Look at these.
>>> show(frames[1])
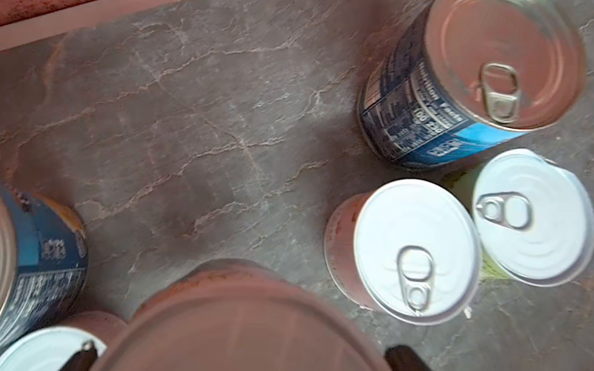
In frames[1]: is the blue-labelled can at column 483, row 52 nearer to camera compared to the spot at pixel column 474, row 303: yes
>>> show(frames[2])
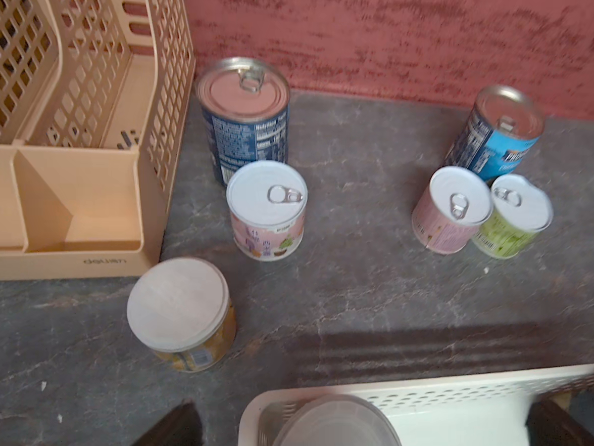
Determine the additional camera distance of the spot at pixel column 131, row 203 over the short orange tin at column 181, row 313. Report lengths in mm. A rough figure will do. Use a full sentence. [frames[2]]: The depth of the spot at pixel column 131, row 203 exceeds that of the short orange tin at column 181, row 313 by 98 mm.
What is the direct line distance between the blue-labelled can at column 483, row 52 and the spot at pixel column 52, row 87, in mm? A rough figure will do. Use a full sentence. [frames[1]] The distance separating the blue-labelled can at column 483, row 52 and the spot at pixel column 52, row 87 is roughly 284 mm.
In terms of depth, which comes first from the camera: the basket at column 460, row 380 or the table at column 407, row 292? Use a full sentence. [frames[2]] Comparing the basket at column 460, row 380 with the table at column 407, row 292, the nearer to the camera is the basket.
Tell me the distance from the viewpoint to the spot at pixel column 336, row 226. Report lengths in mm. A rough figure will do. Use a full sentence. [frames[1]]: From where the picture was taken, the spot at pixel column 336, row 226 is about 283 mm away.
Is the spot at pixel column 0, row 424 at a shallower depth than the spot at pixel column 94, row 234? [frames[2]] yes
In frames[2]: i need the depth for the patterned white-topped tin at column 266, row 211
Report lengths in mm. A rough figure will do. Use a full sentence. From where the picture was taken, the patterned white-topped tin at column 266, row 211 is about 331 mm away.
